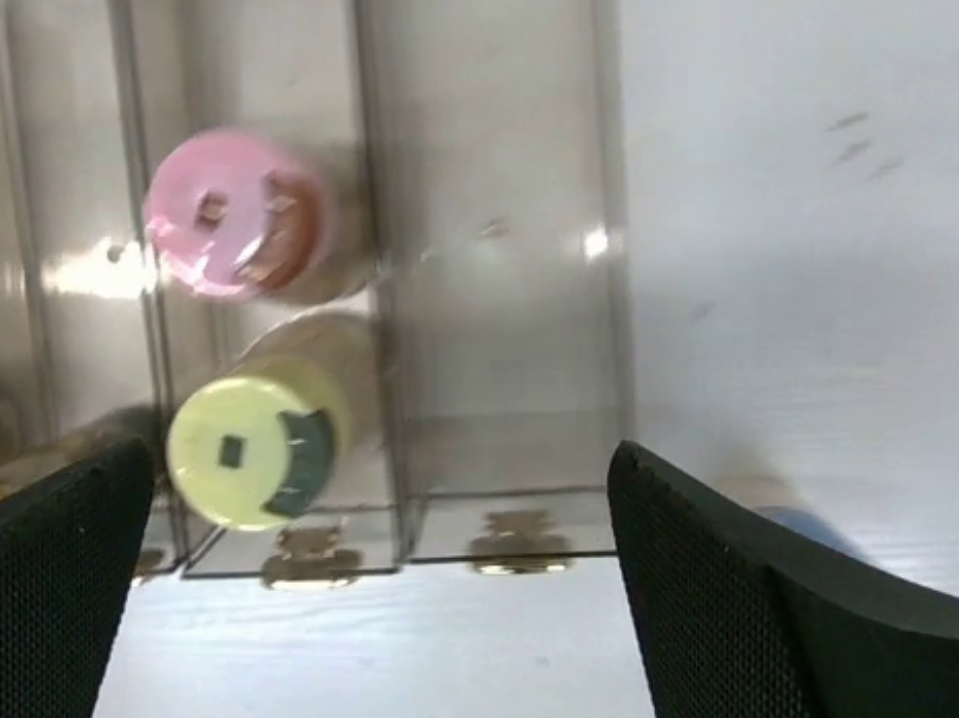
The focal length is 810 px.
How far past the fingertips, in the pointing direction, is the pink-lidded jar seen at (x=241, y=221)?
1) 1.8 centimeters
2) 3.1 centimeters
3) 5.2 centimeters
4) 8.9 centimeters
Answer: 4)
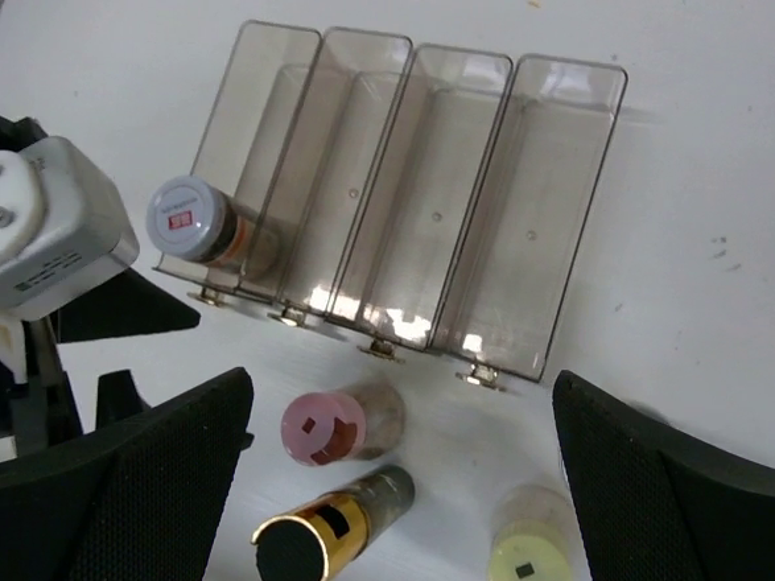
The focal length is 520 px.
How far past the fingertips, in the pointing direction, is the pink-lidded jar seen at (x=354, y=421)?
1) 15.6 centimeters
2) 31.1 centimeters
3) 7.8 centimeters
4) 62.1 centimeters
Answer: 3)
